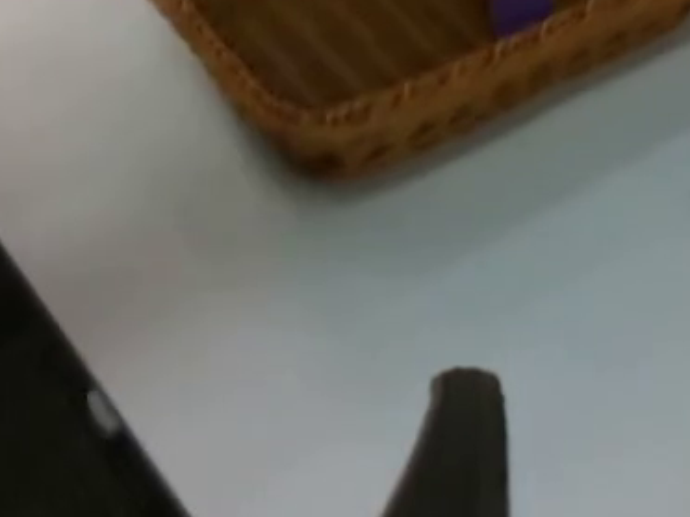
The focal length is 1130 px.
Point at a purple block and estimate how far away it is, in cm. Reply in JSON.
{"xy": [520, 0], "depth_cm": 57.5}
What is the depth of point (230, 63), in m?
0.513
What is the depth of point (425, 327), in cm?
47.8
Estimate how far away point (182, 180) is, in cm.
53.9
